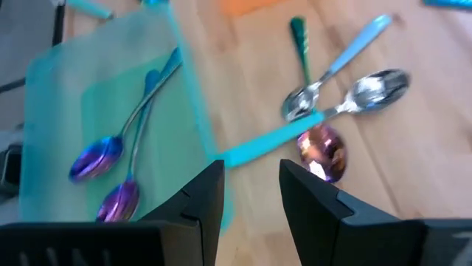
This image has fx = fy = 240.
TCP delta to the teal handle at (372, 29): 13.4 centimetres right; 6.8 centimetres up; 17.9 centimetres forward.
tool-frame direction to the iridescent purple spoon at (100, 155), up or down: Down.
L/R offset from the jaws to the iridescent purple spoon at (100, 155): 16.2 centimetres left.
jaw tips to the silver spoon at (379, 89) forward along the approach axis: 12.6 centimetres.
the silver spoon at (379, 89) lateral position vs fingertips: 12.2 centimetres right.
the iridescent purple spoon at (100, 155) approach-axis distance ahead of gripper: 14.6 centimetres.
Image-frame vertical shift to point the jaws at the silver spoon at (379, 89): Up.
